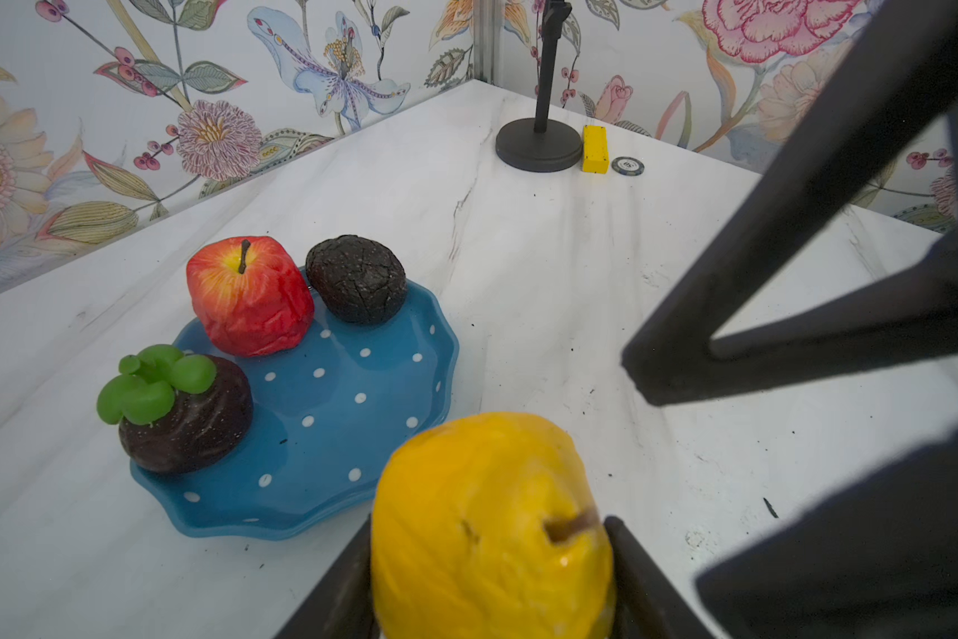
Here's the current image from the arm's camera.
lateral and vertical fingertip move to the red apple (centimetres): 15 left, 0 up
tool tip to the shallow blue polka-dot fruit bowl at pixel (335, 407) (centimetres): 18
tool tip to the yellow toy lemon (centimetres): 3
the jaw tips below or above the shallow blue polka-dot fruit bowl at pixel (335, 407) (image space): below
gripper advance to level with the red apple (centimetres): 14
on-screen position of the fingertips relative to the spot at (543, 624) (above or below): above
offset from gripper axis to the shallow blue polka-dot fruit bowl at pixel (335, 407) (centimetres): 10 left, 7 down
